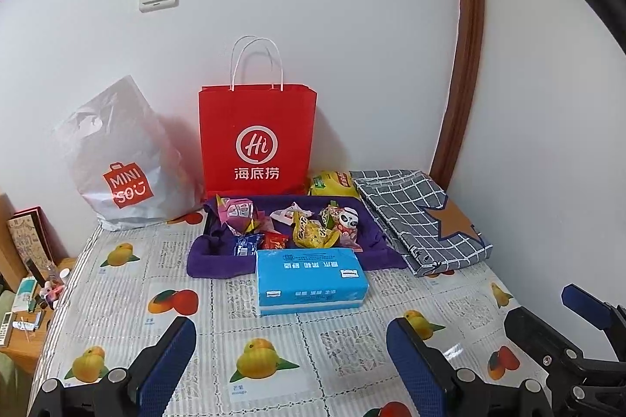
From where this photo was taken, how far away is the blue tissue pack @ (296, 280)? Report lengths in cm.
Approx. 36.0 centimeters
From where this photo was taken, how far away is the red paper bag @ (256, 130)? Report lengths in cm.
Approx. 49.2 centimeters
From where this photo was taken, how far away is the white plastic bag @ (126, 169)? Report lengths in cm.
Approx. 42.9 centimeters
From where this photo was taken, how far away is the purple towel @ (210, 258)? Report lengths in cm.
Approx. 41.3 centimeters
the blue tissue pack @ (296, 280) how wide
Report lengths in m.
Approx. 0.092 meters
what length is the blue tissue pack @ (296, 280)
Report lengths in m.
Approx. 0.153 meters
